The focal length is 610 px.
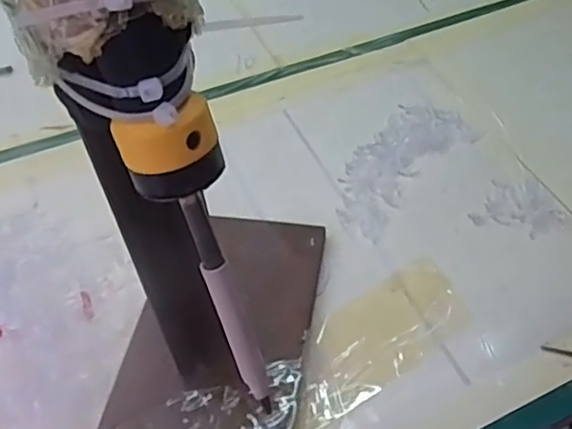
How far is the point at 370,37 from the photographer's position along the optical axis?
55.1cm

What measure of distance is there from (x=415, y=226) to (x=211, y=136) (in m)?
0.26

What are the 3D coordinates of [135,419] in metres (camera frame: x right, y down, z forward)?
(-0.078, 0.108, 0.334)

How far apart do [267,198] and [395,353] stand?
145mm

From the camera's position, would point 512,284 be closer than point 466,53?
Yes

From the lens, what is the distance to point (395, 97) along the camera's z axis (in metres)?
0.49

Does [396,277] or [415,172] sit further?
[415,172]

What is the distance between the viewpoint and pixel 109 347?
0.37m

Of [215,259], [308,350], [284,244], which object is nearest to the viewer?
[215,259]

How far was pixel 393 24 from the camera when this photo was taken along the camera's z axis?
0.56 metres

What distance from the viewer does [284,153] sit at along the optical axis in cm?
46.7

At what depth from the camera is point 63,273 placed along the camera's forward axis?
0.40 meters

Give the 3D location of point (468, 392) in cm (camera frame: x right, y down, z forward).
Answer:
(10.3, 9.9, 33.8)

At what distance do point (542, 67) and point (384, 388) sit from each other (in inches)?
12.88

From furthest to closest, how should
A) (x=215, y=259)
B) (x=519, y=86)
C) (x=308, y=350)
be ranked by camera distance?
(x=519, y=86), (x=308, y=350), (x=215, y=259)

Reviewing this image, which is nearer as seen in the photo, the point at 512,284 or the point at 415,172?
the point at 512,284

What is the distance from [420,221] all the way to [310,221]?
0.07 meters

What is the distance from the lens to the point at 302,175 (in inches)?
17.72

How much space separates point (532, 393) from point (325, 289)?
0.13 m

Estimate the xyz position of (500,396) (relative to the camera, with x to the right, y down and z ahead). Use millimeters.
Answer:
(120, 101, 335)

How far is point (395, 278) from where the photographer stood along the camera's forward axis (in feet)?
1.27

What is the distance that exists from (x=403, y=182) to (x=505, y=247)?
0.284 feet

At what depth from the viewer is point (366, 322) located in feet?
1.21
